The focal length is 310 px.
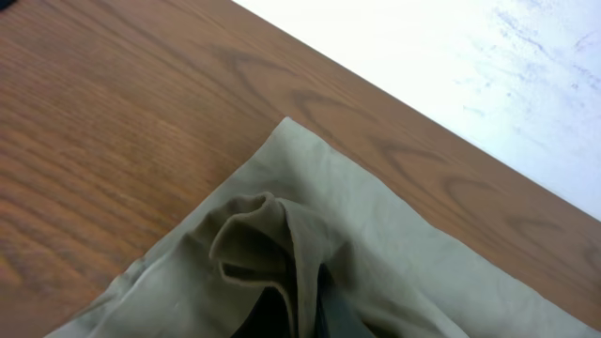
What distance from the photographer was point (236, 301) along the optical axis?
0.198m

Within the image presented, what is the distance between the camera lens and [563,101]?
35.0 cm

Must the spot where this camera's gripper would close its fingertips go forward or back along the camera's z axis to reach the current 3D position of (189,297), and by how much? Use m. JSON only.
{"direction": "forward", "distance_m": 0.095}

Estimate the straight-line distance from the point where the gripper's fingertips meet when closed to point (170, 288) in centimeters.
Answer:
13.0

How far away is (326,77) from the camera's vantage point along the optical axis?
0.372 metres

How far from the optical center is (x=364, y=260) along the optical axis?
0.247m

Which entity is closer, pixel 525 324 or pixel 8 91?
pixel 8 91

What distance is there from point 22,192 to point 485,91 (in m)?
0.448

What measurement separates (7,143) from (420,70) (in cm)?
39.3

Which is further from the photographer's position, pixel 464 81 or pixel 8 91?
pixel 464 81

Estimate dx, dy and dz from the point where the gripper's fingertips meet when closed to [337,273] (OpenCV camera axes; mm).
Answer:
(27, 46, 139)

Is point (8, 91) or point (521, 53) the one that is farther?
point (521, 53)

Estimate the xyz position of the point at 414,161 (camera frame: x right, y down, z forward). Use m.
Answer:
(0.131, -0.009, 0.359)

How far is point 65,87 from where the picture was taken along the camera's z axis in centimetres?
23.1

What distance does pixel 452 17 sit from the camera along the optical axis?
32.0 centimetres

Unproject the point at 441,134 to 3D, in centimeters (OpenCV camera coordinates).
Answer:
(18.7, -4.7, 41.2)

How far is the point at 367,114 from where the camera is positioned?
1.208 feet

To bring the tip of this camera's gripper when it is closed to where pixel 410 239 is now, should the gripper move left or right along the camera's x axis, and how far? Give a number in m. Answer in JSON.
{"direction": "right", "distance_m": 0.101}

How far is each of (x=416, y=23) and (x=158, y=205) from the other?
31.8 cm

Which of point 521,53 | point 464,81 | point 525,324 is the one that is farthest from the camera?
point 464,81

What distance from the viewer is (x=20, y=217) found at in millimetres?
179

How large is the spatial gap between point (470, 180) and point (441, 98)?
111 mm

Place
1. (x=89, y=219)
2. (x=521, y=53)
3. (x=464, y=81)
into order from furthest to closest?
(x=464, y=81) → (x=521, y=53) → (x=89, y=219)

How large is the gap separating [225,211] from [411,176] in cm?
21.4

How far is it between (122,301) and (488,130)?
442 mm

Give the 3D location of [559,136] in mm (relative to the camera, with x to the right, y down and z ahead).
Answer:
(325, -42, 383)

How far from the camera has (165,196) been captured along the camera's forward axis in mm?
221
